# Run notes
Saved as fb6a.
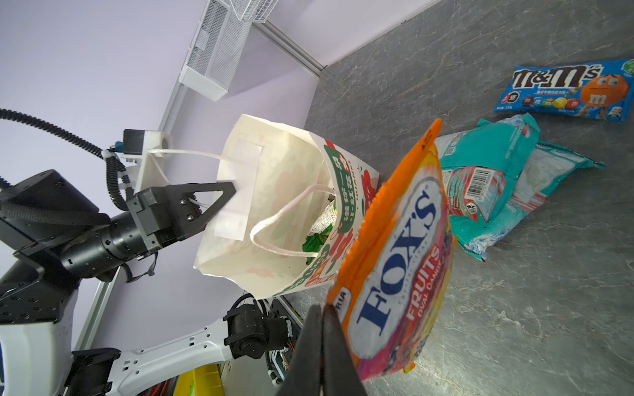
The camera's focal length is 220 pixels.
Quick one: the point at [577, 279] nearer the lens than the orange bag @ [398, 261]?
Nope
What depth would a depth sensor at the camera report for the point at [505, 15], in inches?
13.7 in
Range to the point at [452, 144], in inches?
11.8 in
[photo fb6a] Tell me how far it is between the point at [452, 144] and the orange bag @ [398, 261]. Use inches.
10.1 in
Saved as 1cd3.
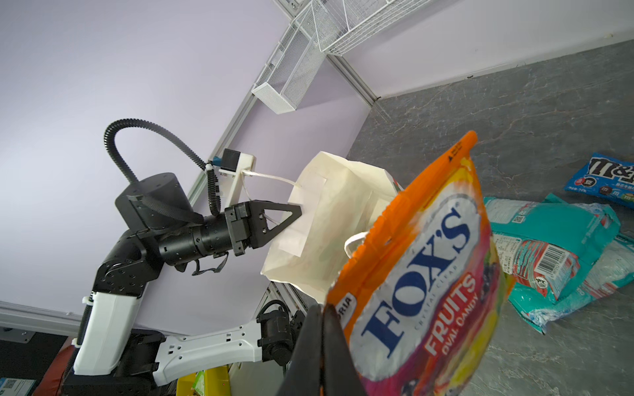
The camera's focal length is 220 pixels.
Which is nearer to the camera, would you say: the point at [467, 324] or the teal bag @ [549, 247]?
The point at [467, 324]
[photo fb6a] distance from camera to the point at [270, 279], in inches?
11.8 in
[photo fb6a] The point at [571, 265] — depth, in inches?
8.7 in
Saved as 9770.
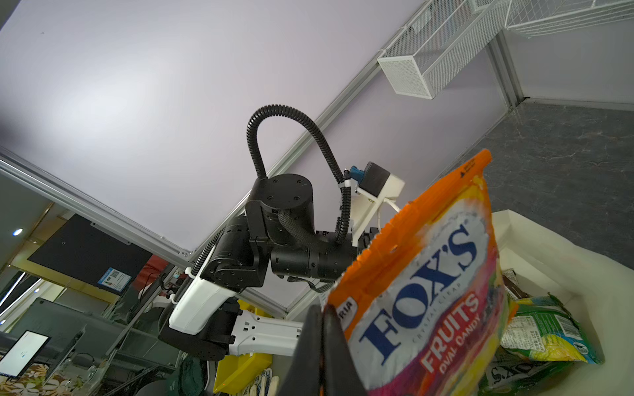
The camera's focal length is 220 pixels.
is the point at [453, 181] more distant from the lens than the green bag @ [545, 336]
Nope
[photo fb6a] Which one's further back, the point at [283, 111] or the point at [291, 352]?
The point at [283, 111]
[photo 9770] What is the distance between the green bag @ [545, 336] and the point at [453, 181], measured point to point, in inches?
10.4 in
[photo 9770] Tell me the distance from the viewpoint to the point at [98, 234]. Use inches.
25.4 in
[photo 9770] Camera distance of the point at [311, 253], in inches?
10.8 in
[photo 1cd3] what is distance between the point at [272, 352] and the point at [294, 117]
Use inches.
25.0 in
